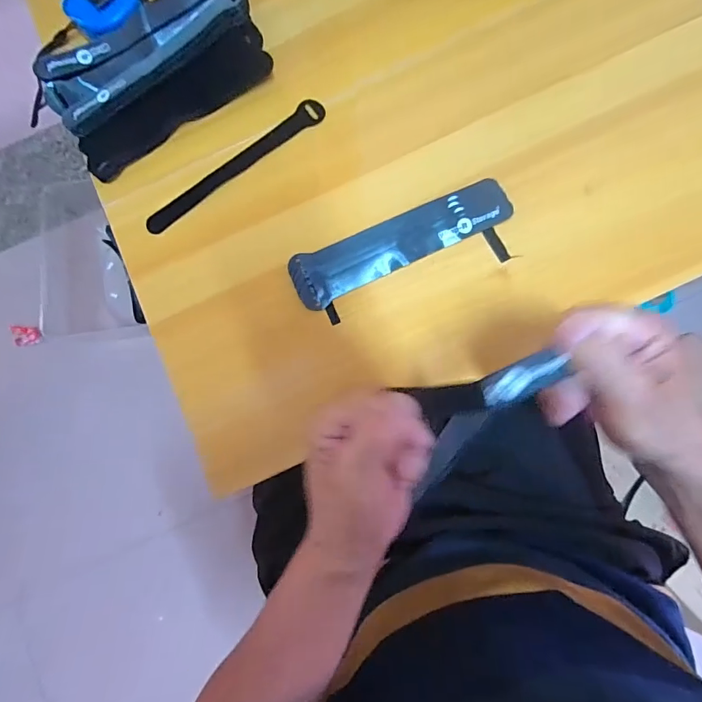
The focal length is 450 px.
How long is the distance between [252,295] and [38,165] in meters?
0.952

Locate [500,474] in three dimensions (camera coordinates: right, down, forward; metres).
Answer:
(0.140, 0.116, 0.417)

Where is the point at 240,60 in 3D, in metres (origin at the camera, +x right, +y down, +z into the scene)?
(-0.104, -0.275, 0.422)

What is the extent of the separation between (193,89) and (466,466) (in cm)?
44.4

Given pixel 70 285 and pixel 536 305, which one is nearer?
pixel 536 305

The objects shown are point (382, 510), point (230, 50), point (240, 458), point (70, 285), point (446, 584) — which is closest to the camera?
point (382, 510)

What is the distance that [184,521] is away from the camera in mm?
1054

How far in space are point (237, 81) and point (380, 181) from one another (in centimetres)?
17.4

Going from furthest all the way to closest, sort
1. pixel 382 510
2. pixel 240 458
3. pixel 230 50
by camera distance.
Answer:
1. pixel 230 50
2. pixel 240 458
3. pixel 382 510

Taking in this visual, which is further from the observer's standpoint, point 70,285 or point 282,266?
point 70,285

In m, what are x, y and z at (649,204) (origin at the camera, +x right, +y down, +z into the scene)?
(0.256, -0.126, 0.383)

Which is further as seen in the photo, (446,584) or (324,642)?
(446,584)

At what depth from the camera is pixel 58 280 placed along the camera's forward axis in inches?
36.88

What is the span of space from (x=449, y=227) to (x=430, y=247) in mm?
24

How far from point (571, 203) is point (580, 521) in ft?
0.915

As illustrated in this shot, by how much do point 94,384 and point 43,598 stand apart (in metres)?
0.483

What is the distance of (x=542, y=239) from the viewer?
0.388 m

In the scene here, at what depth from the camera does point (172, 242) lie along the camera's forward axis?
1.376ft

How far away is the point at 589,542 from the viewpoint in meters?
0.389

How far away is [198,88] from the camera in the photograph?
427 millimetres

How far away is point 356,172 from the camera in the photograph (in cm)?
41.3

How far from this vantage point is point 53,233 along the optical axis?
0.911 meters

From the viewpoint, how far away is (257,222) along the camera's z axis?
1.369 ft
